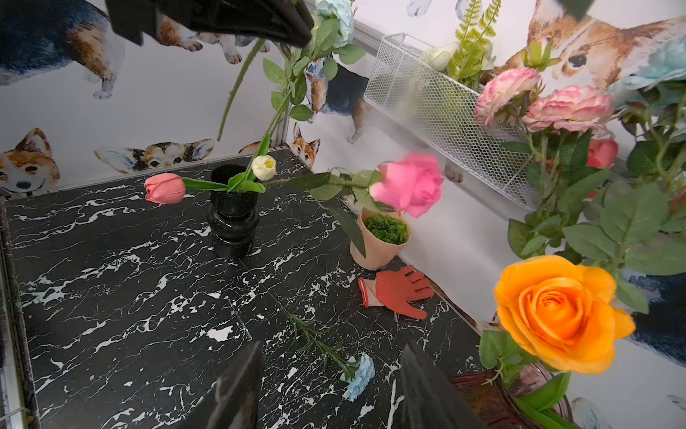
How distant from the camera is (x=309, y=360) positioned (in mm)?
449

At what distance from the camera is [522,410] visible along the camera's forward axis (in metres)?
0.293

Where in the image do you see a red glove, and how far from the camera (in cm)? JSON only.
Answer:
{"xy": [397, 290], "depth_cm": 58.9}

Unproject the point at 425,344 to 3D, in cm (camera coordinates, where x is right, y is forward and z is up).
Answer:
(20.7, 53.8, -26.6)

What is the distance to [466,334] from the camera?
587 mm

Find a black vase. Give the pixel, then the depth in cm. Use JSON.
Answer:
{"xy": [234, 219], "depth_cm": 47.0}

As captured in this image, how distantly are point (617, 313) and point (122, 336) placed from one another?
60.1cm

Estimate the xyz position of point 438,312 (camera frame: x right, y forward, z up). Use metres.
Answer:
(0.268, 0.609, -0.225)

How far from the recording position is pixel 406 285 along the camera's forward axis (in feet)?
1.989

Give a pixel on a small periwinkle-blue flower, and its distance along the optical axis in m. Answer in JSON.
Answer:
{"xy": [358, 375], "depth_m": 0.408}

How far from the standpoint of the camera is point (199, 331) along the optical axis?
0.428 metres

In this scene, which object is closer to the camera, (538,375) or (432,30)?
(538,375)

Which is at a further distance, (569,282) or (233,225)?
(233,225)

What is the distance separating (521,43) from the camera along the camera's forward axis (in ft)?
1.398

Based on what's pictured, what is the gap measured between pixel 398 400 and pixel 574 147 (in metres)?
0.455

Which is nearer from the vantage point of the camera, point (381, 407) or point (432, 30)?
point (381, 407)

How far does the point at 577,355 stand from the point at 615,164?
26.3 centimetres

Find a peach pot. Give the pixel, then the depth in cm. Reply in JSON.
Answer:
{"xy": [374, 254], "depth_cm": 57.7}

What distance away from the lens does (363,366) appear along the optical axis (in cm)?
41.5

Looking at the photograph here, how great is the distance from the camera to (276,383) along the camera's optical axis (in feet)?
1.345

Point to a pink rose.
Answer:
(408,185)

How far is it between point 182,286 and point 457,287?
2.153 feet
